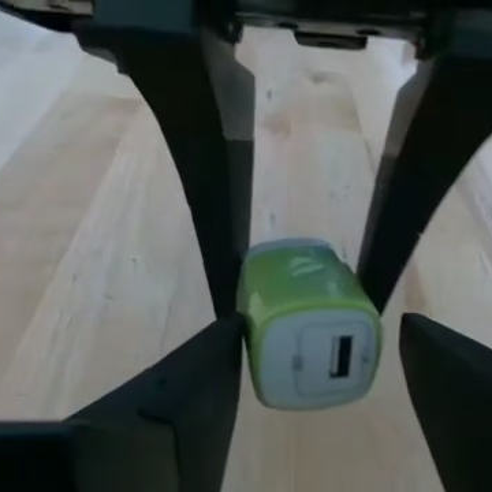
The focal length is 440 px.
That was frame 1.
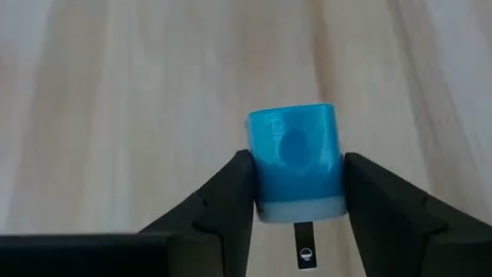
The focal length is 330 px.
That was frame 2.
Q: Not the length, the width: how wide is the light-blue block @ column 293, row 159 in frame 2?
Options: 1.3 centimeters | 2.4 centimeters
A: 2.4 centimeters
